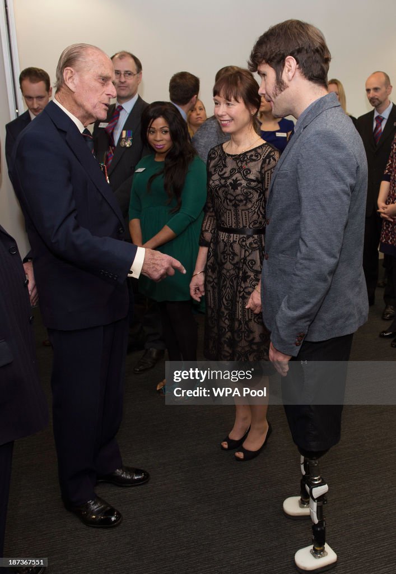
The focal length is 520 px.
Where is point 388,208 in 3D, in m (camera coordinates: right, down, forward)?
(1.34, -0.55, 3.70)

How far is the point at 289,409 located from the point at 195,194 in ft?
5.14

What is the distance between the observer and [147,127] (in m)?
2.98

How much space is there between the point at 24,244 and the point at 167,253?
97.3 inches

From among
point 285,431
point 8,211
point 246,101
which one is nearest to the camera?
point 246,101

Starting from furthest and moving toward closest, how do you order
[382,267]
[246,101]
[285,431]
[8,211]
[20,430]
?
1. [382,267]
2. [8,211]
3. [285,431]
4. [246,101]
5. [20,430]

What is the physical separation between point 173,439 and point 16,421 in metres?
1.38

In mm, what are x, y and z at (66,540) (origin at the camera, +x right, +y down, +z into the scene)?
(-497, 961, 1983)

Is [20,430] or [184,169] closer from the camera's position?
[20,430]

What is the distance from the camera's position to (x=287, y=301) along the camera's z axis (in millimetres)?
1481

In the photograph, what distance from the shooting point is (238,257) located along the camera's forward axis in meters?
2.28

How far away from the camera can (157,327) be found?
139 inches

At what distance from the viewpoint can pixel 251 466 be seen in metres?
2.43

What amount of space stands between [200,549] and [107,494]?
0.53m

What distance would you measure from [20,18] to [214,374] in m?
3.64

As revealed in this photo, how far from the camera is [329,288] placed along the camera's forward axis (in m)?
1.52

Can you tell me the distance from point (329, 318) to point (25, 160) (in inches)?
42.6

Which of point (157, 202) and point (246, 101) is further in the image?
point (157, 202)

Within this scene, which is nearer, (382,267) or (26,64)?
(26,64)

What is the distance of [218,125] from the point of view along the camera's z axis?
362cm

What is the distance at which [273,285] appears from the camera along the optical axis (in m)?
1.64

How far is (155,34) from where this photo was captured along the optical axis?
5.13 m

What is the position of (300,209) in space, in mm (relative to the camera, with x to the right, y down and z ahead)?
(288, -218, 1469)
